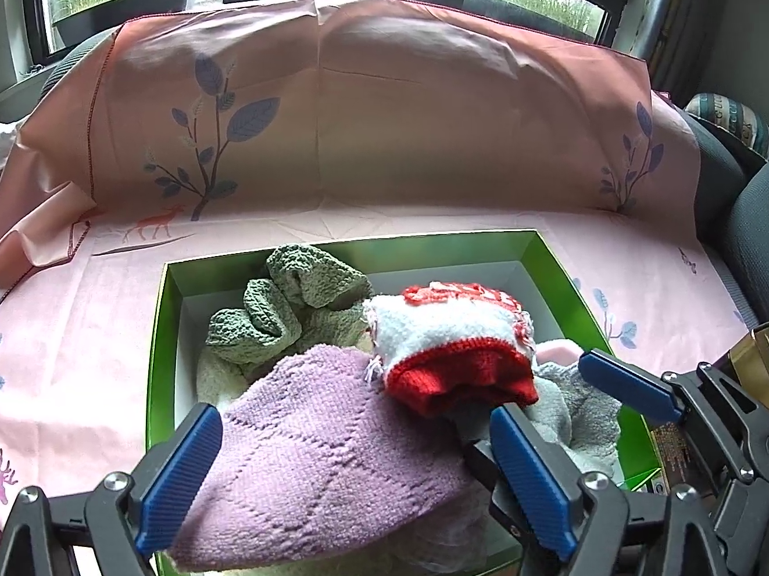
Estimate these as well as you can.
(1) Is the red-and-white knit hat @ column 447, row 342 at a larger or smaller distance from the camera than the green box @ column 518, row 263? Select farther or closer.
a. farther
b. closer
Solution: b.
(2) vertically in the picture, does the red-and-white knit hat @ column 447, row 342 go down or up to reach the purple knit cloth @ column 324, row 465?
a. up
b. down
Solution: b.
(3) Toward the purple knit cloth @ column 324, row 465 in the image: is the green box @ column 518, row 263 moved up or down?
a. down
b. up
Solution: a.
(4) Which way, closer to the camera or farther from it, must the green box @ column 518, row 263 be carried to arrive at the purple knit cloth @ column 324, row 465?
a. farther
b. closer
Solution: b.
(5) right or left: where does the purple knit cloth @ column 324, row 465 have to go to get to the green box @ column 518, row 263?
a. right
b. left
Solution: a.
(6) If you use the purple knit cloth @ column 324, row 465 as a reference, is the red-and-white knit hat @ column 447, row 342 on the left or the right in the photo?
a. right
b. left
Solution: a.
